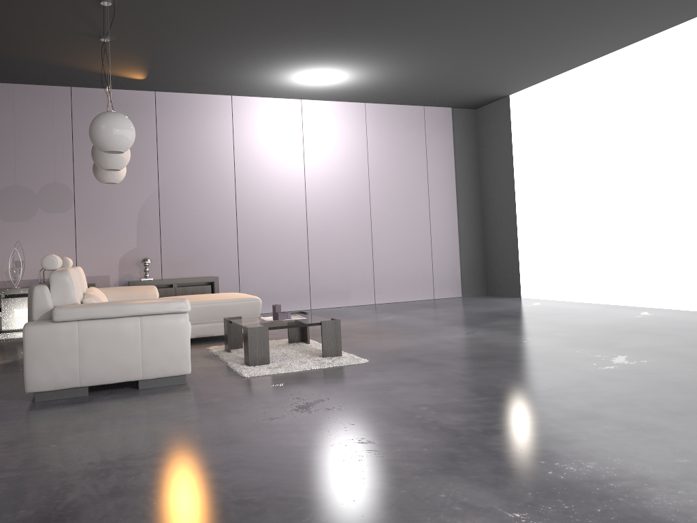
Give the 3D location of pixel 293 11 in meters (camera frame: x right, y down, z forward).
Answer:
(-0.50, -2.01, 5.51)

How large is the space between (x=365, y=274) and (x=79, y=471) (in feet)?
22.1

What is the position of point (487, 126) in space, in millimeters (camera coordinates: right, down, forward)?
(2194, -1660, 9501)

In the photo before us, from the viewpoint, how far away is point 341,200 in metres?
8.78

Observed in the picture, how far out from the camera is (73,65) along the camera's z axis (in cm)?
668

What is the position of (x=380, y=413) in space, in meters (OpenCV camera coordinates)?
(0.15, 0.87, 2.89)

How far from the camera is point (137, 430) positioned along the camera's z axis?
9.13 feet

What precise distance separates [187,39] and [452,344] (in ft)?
13.0

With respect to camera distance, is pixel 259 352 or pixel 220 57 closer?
pixel 259 352

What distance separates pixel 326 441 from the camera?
8.15 feet

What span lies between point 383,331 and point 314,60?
3.22 meters

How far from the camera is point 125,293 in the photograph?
594 cm

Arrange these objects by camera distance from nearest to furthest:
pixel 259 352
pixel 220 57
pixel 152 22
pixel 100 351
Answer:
pixel 100 351 < pixel 259 352 < pixel 152 22 < pixel 220 57

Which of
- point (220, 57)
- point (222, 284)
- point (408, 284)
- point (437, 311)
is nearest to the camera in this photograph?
point (220, 57)

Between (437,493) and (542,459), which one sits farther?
(542,459)

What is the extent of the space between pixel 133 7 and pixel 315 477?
4578mm

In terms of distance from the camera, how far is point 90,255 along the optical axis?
7.47 metres

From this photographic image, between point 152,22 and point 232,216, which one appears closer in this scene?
point 152,22

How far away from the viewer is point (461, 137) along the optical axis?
379 inches

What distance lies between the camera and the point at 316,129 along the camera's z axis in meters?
8.69

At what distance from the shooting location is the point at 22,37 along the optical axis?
5827mm

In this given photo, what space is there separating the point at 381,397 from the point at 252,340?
4.39 feet

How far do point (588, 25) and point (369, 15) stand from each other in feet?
7.70
